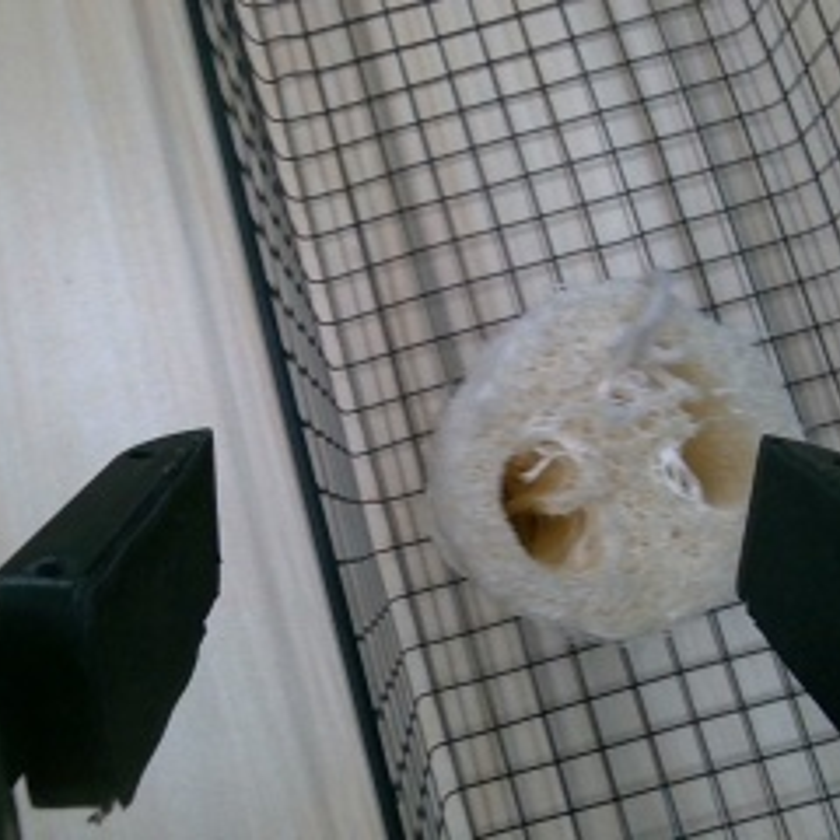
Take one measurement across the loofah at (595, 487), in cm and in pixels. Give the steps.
Real span ≈ 5.8 cm
Edge pixels: (543, 618), (671, 300)
Apparent span = √((671 − 543)² + (618 − 300)²) = 343 px
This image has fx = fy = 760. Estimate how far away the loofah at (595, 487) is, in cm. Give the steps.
Distance from the camera = focal length × real span ÷ apparent span = 760 × 5.8 ÷ 343 = 12.9 cm
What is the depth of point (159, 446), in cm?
9.2
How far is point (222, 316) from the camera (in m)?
0.223
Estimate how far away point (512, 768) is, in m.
0.201
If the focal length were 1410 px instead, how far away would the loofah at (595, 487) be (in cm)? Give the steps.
Distance from the camera = focal length × real span ÷ apparent span = 1410 × 5.8 ÷ 343 = 23.8 cm
